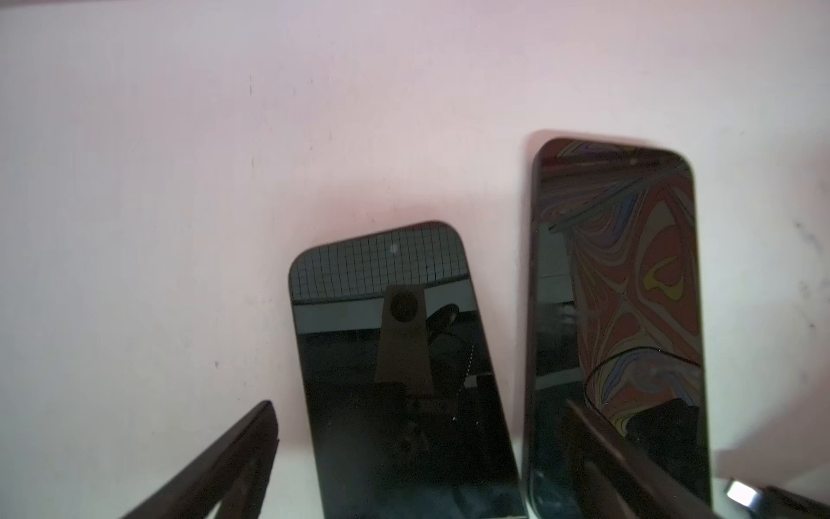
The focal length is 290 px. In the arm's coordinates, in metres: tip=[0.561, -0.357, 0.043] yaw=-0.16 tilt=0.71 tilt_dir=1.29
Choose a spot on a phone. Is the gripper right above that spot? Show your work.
Phone: pixel (615, 339)
Going straight down, the gripper lands at: (412, 407)
Gap right in the picture ≈ 0.085 m
Gap up in the picture ≈ 0.022 m
Picture right, in the arm's axes = (cos(yaw), sin(yaw)) = (cos(-0.16), sin(-0.16)) = (0.987, -0.159)
Picture up, in the arm's axes = (-sin(yaw), cos(yaw)) = (0.159, 0.987)
Move = gap right × picture right + gap up × picture up = 0.085 × (0.987, -0.159) + 0.022 × (0.159, 0.987) = (0.087, 0.008) m
Target = tip + move = (0.561, -0.357) + (0.087, 0.008) = (0.648, -0.349) m
Length of the move = √(0.087² + 0.008²) = 0.087 m
Lined up (within 0.02 m)? 0.087 ≥ 0.02, so no
